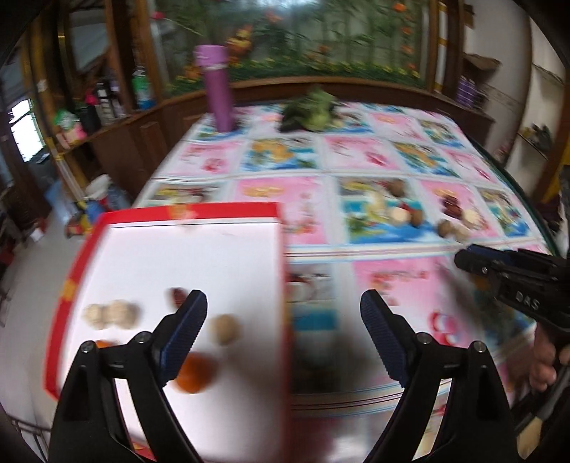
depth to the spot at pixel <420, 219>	9 inches.
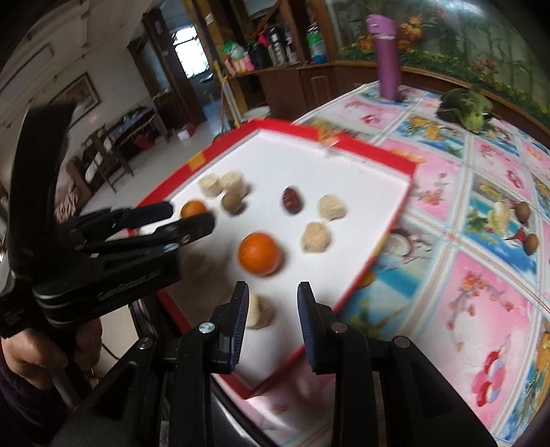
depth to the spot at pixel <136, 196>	80 inches.
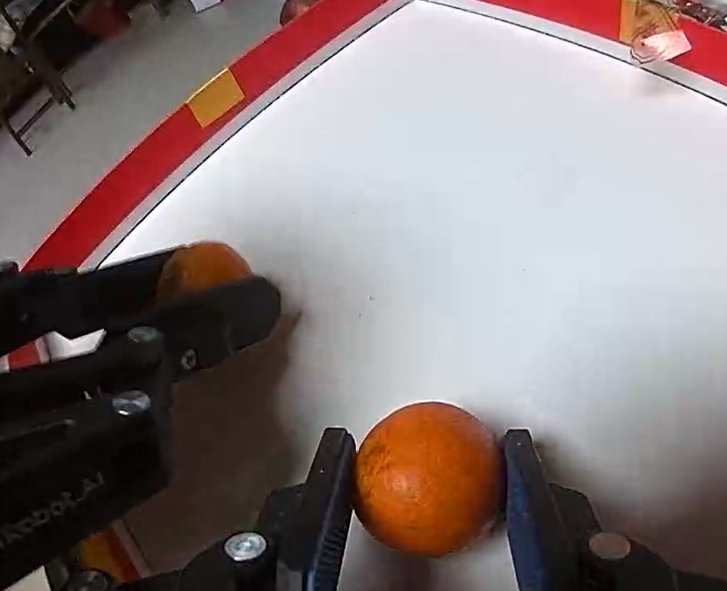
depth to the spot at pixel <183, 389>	6 inches.
